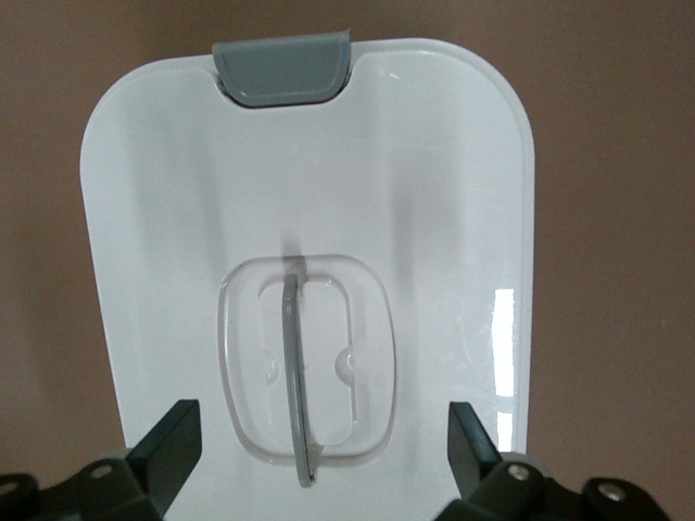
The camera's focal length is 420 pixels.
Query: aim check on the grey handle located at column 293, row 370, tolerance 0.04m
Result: yes
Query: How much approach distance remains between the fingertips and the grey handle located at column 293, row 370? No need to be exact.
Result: roughly 0.05m
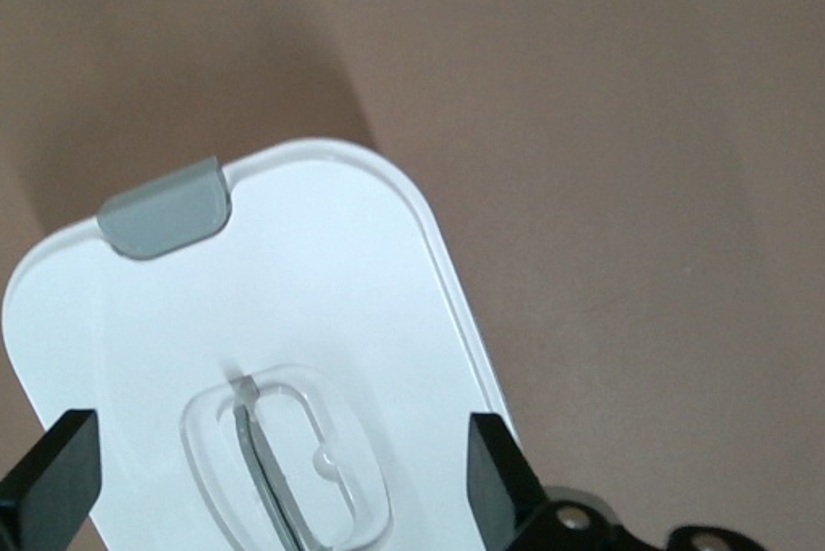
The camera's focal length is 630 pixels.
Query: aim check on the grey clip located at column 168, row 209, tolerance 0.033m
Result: no
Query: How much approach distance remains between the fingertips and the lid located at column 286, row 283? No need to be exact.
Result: roughly 0.14m
